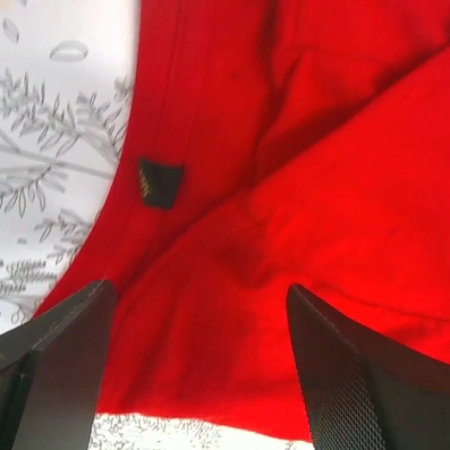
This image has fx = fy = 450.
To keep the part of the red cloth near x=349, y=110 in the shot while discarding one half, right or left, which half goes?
left
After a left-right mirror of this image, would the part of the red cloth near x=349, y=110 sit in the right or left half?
left
